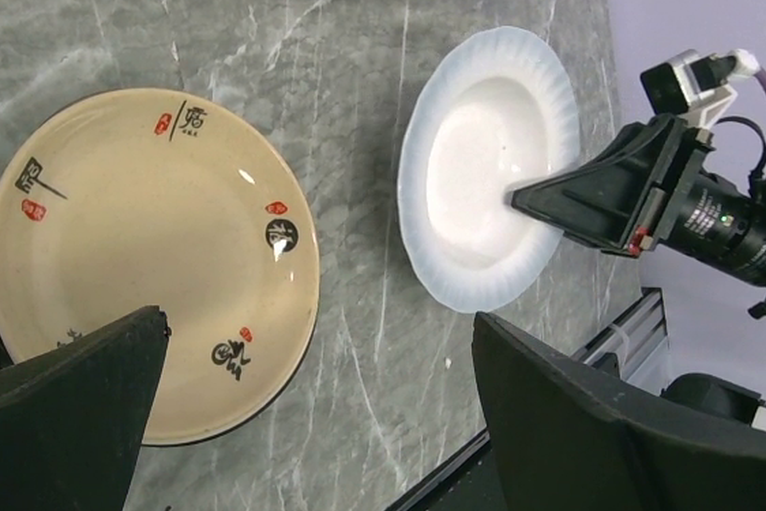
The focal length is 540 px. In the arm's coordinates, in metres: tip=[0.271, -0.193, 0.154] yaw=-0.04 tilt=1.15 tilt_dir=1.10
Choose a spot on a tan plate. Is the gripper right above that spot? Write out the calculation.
Tan plate: pixel (150, 262)
Going straight down, the gripper lands at: (127, 314)
Error right in the image: about 0.001 m
Error up in the image: about 0.024 m
Image right, in the arm's axes = (cos(yaw), sin(yaw)) = (cos(-0.04), sin(-0.04)) = (0.999, -0.040)
Image up, in the arm's axes = (-sin(yaw), cos(yaw)) = (0.040, 0.999)
Move = error right * image right + error up * image up = 0.001 * (0.999, -0.040) + 0.024 * (0.040, 0.999) = (0.002, 0.024) m
Target = tip + move = (0.271, -0.193) + (0.002, 0.024) = (0.273, -0.169) m
Length of the move = sqrt(0.002^2 + 0.024^2) = 0.024 m
Lined up (within 0.02 m)? 0.024 >= 0.02, so no
